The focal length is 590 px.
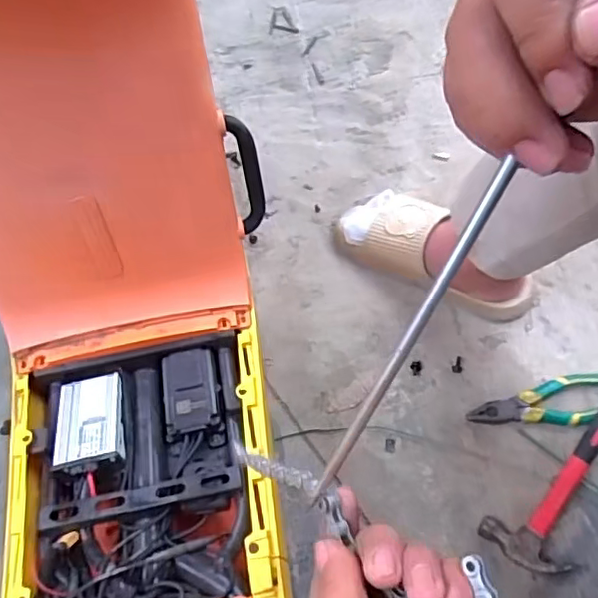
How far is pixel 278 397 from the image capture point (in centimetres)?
77.3

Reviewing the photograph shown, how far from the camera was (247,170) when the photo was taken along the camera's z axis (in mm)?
634

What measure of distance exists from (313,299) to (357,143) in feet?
0.906

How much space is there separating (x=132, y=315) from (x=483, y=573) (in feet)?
1.664

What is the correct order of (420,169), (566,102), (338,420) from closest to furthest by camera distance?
(566,102) → (338,420) → (420,169)

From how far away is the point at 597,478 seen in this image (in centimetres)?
70.7

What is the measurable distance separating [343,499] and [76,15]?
45.5 centimetres

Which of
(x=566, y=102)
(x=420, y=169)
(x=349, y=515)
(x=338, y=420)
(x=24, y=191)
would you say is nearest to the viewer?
(x=566, y=102)

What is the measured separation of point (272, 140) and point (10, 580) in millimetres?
679

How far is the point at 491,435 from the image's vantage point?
0.727 meters

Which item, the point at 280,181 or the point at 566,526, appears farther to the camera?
the point at 280,181

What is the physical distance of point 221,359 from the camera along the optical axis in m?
0.686

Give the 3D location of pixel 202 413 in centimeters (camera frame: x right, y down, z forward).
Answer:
(-10.5, 12.4, 64.2)

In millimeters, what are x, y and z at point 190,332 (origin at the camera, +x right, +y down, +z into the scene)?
(-125, 39, 675)

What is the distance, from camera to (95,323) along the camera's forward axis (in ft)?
2.175

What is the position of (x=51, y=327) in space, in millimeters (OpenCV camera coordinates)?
(-277, 32, 658)

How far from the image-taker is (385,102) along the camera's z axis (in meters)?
0.959

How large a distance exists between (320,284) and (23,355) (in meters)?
0.393

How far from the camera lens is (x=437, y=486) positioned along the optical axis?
0.720 meters

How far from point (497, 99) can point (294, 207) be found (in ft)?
2.365

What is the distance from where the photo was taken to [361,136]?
93.1cm

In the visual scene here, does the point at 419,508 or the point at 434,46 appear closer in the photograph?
the point at 419,508
